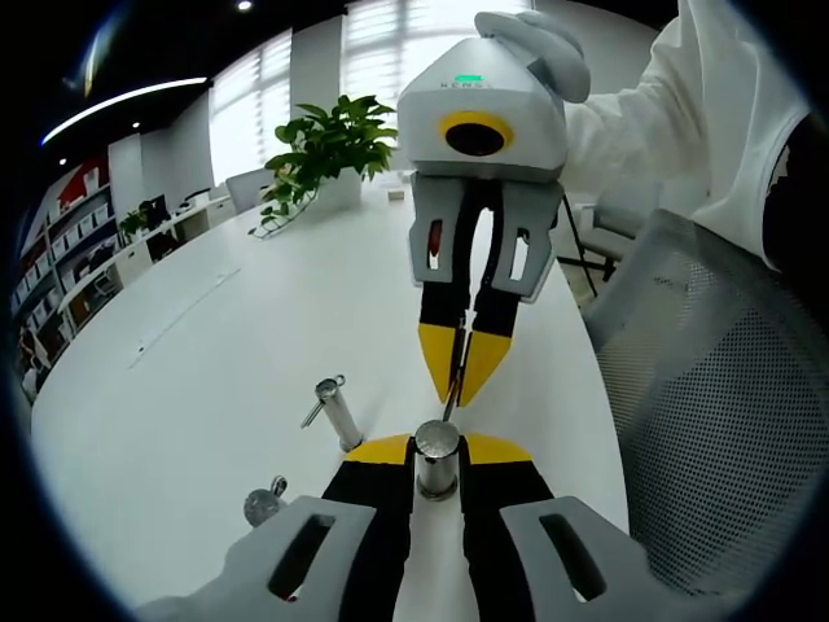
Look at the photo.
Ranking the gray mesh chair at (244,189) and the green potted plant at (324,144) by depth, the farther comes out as the gray mesh chair.
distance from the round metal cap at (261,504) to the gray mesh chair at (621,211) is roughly 228.8cm
